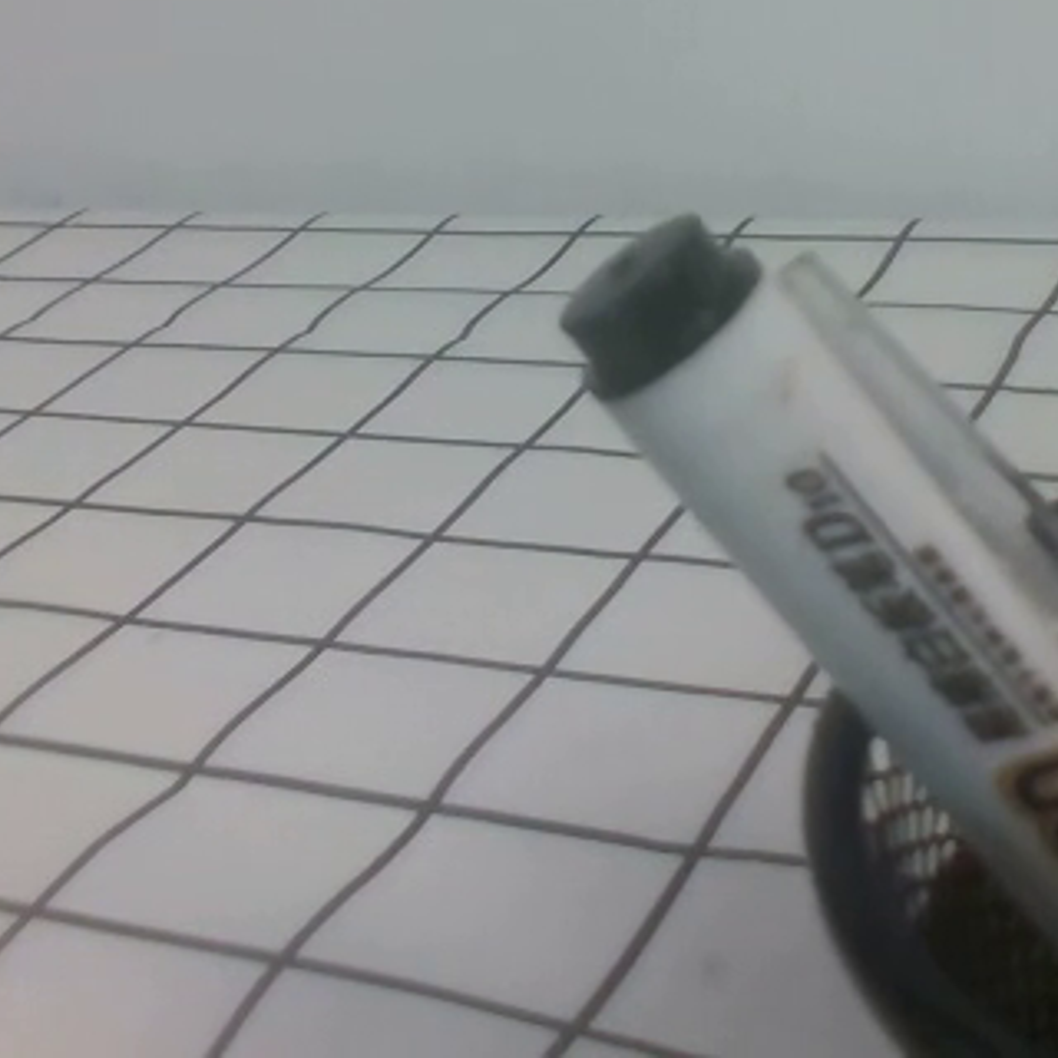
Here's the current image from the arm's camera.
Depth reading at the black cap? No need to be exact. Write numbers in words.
fourteen centimetres
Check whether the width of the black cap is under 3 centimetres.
yes
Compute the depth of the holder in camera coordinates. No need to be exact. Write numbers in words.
sixteen centimetres
